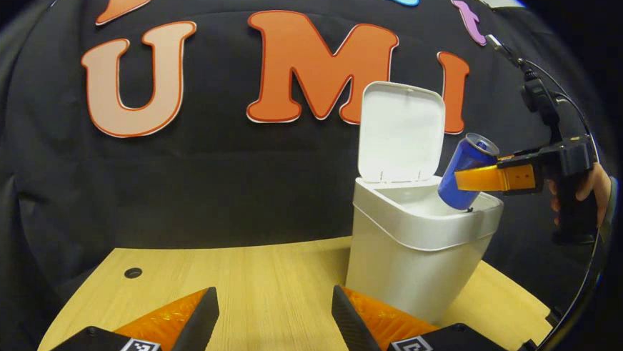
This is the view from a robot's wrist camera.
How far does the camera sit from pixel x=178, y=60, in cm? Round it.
35cm
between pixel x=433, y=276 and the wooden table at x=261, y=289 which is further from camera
the wooden table at x=261, y=289
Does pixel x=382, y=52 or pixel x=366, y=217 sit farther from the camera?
pixel x=382, y=52
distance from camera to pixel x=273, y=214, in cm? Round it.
57cm
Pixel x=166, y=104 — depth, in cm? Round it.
38cm
